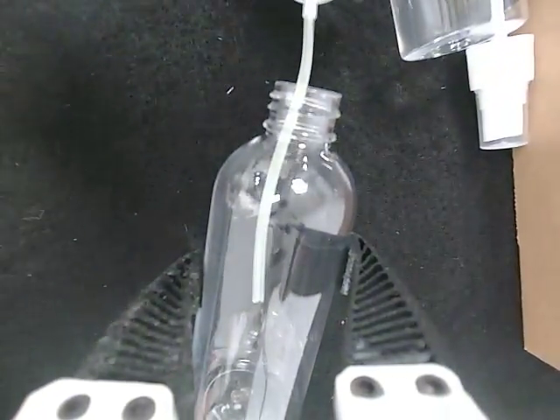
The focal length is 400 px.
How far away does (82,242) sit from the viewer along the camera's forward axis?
146 millimetres

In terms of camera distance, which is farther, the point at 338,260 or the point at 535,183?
the point at 535,183

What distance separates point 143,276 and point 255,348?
0.06 meters

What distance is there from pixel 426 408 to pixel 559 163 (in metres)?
0.12

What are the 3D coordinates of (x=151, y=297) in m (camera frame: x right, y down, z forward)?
(-0.032, 0.024, 0.103)

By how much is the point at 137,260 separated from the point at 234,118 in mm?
64

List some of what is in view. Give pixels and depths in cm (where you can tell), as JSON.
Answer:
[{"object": "clear open-necked bottle", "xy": [288, 188]}, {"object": "thin dip tube", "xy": [299, 94], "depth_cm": 10.9}]

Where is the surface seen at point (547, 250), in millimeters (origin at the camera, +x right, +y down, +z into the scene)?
(107, 18, 157)

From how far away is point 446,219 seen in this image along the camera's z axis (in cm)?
16.7

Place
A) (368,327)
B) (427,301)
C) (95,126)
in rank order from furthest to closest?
(427,301) → (95,126) → (368,327)

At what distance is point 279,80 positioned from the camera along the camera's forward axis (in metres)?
0.15

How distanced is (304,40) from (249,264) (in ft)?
0.29

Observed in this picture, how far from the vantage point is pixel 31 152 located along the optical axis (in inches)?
5.53

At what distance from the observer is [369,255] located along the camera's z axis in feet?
0.40

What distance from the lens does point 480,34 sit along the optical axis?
0.472 feet

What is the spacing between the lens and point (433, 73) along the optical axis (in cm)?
16.1

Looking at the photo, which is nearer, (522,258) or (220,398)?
(220,398)

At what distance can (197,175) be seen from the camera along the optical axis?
0.492 feet
